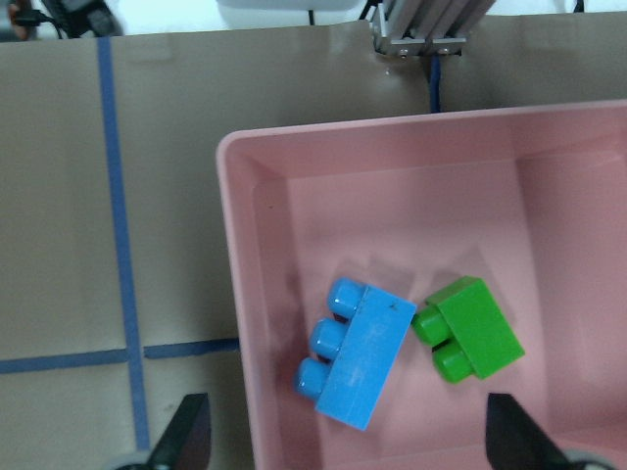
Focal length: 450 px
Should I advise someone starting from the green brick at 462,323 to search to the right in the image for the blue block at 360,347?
no
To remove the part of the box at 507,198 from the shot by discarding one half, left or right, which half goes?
right
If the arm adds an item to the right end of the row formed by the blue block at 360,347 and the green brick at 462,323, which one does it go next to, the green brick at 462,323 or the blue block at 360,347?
the green brick
